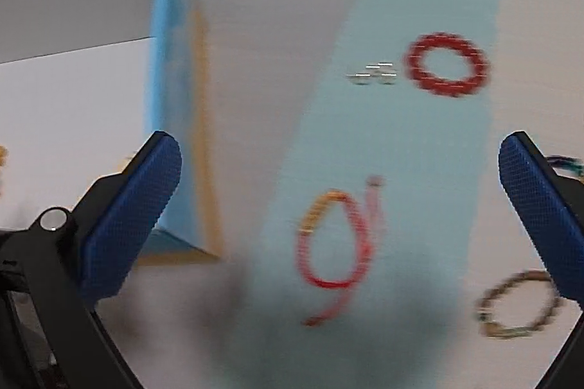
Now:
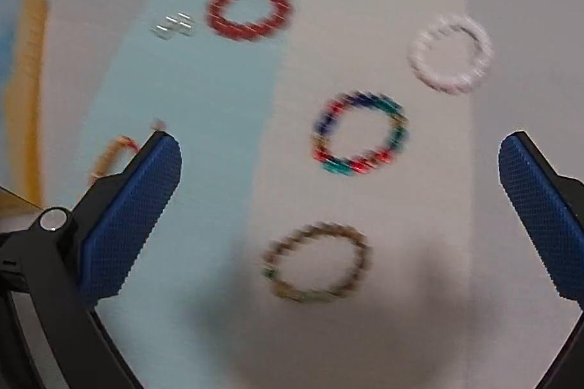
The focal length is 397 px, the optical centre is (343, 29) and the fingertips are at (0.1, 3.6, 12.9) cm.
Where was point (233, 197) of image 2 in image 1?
[453, 249]
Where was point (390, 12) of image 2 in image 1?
[569, 80]
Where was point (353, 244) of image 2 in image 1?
[549, 287]
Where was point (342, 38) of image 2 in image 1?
[534, 102]
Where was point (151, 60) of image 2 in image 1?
[354, 108]
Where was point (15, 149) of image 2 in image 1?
[199, 195]
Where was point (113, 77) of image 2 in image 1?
[311, 123]
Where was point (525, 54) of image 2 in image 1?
out of view
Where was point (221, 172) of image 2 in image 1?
[442, 227]
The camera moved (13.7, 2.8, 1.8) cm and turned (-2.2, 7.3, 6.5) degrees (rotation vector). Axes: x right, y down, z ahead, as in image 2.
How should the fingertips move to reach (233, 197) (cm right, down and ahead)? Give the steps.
Same point in image 1: (453, 249)
Lens distortion: too large to triangulate
Estimated depth ≈ 24.2 cm
Right of the camera ≈ -7.4 cm
Down from the camera ≈ 11.3 cm
Offset = (right, down, depth) − fingertips = (-7.4, 11.3, 24.2) − (0.1, 3.6, 12.9) = (-7.5, 7.7, 11.3) cm
Between the fingers? no
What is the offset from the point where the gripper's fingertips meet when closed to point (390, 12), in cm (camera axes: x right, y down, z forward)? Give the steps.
Same point in image 1: (569, 80)
Lens distortion: too large to triangulate
Estimated depth ≈ 34.9 cm
Right of the camera = (x − centre x) × depth / focal length = (390 − 343) × 34.9 / 397 = 4.1 cm
Down from the camera = (y − centre y) × depth / focal length = (12 − 29) × 34.9 / 397 = -1.5 cm
Offset = (right, down, depth) − fingertips = (4.1, -1.5, 34.9) − (0.1, 3.6, 12.9) = (4.0, -5.1, 22.0) cm
Between the fingers? no
